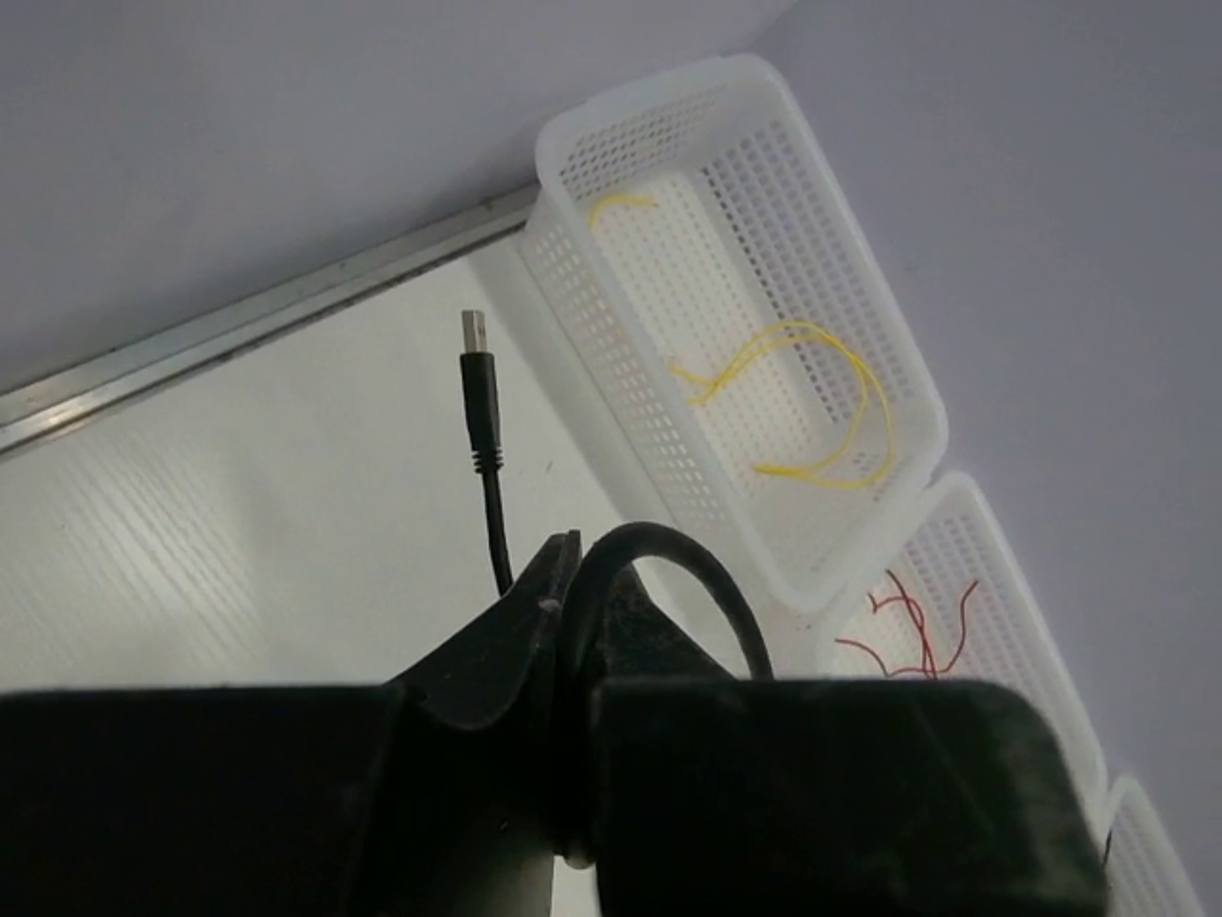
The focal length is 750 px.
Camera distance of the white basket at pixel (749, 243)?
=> 0.634 m.
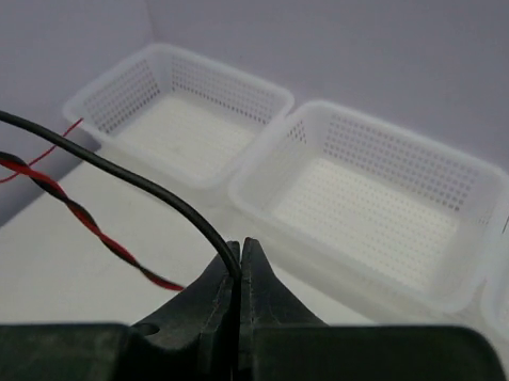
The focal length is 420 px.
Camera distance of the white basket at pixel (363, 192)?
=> 0.706 m.
